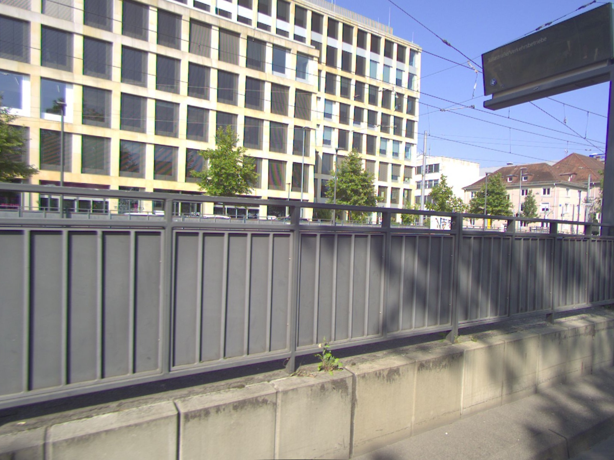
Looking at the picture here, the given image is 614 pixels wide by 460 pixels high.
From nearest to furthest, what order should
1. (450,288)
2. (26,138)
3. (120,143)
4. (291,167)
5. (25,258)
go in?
(450,288), (25,258), (26,138), (120,143), (291,167)

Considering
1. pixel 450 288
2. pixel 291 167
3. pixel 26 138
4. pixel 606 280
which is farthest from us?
pixel 291 167

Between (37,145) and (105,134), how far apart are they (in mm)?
4776

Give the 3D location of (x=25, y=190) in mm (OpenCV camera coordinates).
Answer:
(-21171, -2834, 28282)

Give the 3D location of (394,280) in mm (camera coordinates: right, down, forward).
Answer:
(595, 327, 2570)

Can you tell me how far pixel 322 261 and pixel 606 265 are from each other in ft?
12.7

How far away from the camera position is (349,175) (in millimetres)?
34704

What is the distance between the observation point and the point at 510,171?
7942 centimetres

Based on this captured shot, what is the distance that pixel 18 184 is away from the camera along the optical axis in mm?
27948

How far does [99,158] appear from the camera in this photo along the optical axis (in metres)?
30.8

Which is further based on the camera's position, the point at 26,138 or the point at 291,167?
the point at 291,167

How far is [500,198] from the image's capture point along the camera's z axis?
46.5 metres

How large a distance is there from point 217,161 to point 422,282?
2635 centimetres

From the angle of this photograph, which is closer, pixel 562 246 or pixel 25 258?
pixel 25 258

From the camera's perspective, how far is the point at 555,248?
2456 centimetres

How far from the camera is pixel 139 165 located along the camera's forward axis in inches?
1274

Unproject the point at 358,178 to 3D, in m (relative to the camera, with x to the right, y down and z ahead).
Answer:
(4.77, -4.54, 34.64)

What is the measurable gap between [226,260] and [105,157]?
111 feet

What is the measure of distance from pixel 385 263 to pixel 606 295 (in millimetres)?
3733

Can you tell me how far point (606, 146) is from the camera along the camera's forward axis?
14.6 ft

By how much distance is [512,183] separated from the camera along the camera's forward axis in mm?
77747

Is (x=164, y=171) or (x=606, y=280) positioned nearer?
(x=606, y=280)

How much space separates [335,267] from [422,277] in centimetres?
79
